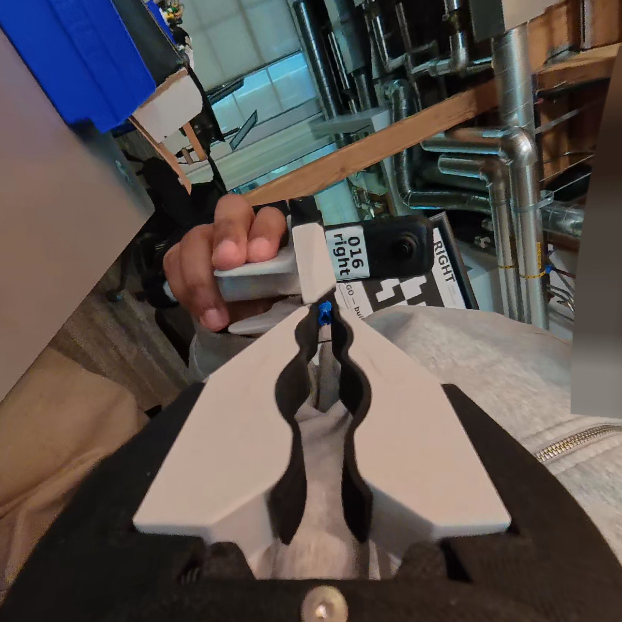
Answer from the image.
Which is nearer in depth, point column 508, row 124 or point column 25, row 408? Answer in a sentence.
For point column 508, row 124 versus point column 25, row 408, closer to the camera is point column 25, row 408.

From this vantage point, how far off is point column 311, row 505? Answer in a sentence.
The photo places point column 311, row 505 at a depth of 9.0in.

distance camera point column 585, row 29
Answer in a sentence.
The estimated depth of point column 585, row 29 from the camera is 107.0in.

Which sits closer to the camera, point column 462, row 581 or point column 80, row 245, in this frame? Answer in a sentence.
Checking point column 462, row 581 against point column 80, row 245, the one with less depth is point column 462, row 581.

need distance point column 80, row 245 to point column 508, row 124
Answer in a sentence.
The distance from point column 80, row 245 to point column 508, row 124 is 119.6in.

